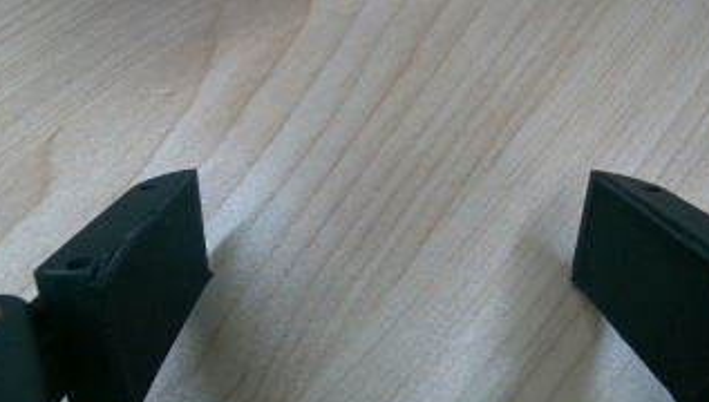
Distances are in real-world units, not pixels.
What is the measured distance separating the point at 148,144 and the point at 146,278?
5.6 cm

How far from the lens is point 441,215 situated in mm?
110

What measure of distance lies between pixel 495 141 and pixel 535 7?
0.048 m

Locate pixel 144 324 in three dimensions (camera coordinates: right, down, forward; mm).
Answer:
(-31, 18, 70)

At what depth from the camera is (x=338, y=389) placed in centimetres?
9.4

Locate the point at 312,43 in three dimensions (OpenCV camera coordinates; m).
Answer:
(-0.012, -0.043, 0.131)

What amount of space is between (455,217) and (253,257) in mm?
45

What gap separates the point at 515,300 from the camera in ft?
0.333

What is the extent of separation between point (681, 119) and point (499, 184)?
0.052 metres

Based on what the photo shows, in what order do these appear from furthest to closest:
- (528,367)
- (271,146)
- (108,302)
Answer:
1. (271,146)
2. (528,367)
3. (108,302)

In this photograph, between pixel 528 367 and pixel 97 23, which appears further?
pixel 97 23

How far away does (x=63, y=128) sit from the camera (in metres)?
0.119

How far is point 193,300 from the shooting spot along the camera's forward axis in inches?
3.70

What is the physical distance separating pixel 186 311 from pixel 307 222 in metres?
0.033

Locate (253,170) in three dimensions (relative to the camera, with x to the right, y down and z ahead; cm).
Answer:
(-2.4, -0.7, 11.4)

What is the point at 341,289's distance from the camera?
0.336 ft

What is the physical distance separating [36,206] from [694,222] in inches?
5.06

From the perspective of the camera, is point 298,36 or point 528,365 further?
point 298,36

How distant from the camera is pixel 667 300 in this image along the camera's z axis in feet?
0.236

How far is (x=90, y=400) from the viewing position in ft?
0.217

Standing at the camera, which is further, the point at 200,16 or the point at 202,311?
the point at 200,16

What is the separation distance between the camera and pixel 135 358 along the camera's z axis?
0.223 feet

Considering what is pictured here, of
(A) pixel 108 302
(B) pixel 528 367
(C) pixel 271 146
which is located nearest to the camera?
(A) pixel 108 302
